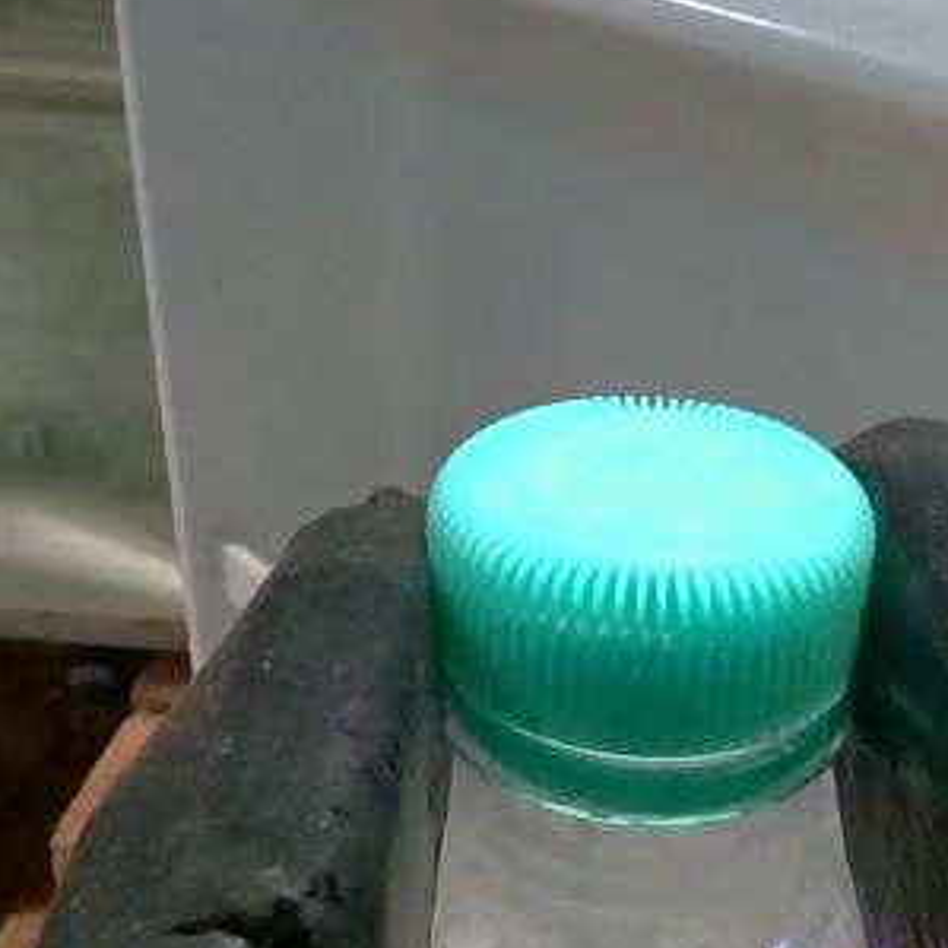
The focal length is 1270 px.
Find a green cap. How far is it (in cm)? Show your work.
Pixel: (648, 559)
Opposite edges: (439, 608), (860, 608)
Size in the image = 860 − 439 = 421 px
True size ≈ 2.6 cm
Depth = focal length × true size ÷ size in the image = 1270 × 2.6 ÷ 421 = 7.8 cm
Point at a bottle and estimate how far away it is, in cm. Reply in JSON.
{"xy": [648, 654], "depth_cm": 7.4}
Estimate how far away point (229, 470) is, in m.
0.44
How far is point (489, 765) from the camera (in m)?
0.08
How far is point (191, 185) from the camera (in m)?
0.38
